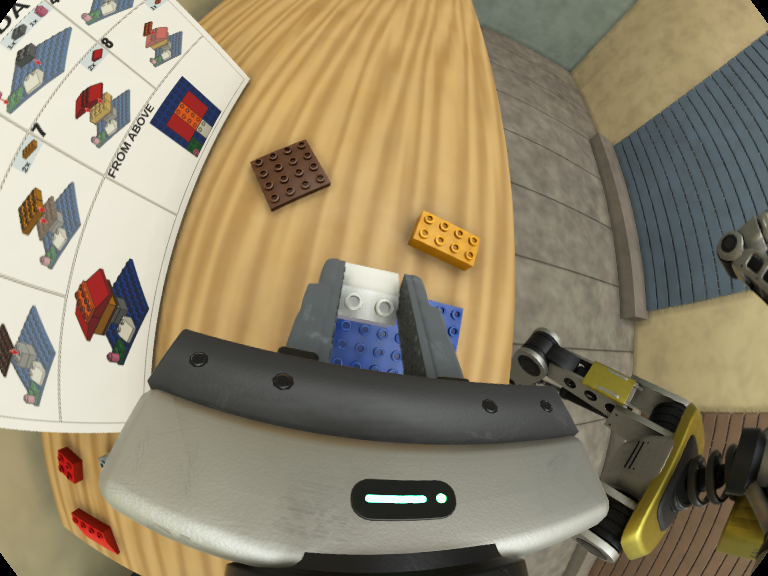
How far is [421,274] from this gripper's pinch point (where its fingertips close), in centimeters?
12.0

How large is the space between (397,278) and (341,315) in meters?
0.040

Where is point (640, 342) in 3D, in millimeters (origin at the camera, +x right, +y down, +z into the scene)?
(1629, 346, 1235)

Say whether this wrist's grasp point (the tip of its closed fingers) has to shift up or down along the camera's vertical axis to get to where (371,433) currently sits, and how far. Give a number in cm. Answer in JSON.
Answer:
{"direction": "down", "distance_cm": 3.2}

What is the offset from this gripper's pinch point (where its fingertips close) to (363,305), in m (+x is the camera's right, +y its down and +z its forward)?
(-0.004, 0.012, -0.008)

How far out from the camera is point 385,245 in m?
0.262

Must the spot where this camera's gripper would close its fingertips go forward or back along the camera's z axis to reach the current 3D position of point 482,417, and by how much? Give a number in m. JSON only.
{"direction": "back", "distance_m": 0.092}

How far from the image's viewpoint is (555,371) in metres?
0.547

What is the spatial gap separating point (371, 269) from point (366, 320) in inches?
1.26

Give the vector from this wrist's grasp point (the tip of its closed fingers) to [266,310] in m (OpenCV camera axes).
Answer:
(-0.095, 0.022, 0.077)

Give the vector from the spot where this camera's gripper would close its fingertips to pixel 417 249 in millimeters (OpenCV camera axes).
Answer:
(39, -34, 115)

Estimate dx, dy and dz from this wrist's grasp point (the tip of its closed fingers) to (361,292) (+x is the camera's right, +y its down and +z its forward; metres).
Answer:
(-0.005, 0.005, -0.007)

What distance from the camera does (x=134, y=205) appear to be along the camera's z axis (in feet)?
0.553

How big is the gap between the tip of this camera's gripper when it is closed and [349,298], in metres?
0.017

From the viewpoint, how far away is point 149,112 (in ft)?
0.519

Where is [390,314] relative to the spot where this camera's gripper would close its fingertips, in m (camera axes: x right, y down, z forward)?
(0.010, 0.016, -0.010)

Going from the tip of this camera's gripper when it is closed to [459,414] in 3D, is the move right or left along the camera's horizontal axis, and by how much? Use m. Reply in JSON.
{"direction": "right", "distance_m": 0.025}

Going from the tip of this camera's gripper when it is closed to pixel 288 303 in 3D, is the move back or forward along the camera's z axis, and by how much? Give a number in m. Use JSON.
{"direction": "forward", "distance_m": 0.082}

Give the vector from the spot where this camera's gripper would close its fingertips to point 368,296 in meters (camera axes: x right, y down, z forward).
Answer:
(-0.001, 0.007, -0.007)

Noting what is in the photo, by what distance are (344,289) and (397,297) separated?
2.8cm
